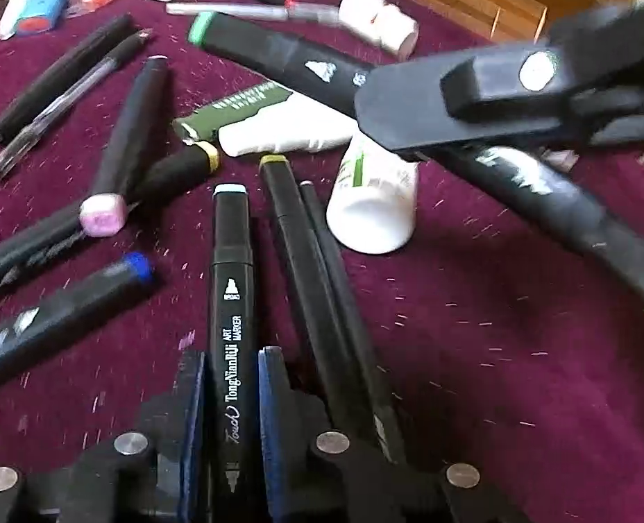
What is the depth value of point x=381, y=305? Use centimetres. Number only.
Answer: 16.6
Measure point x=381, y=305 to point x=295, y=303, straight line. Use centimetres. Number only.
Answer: 3.6
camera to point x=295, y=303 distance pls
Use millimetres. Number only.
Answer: 152
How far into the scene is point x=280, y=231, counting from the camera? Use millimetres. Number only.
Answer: 165
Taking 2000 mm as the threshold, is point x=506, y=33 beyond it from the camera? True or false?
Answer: false
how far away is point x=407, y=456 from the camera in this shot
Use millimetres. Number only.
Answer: 134
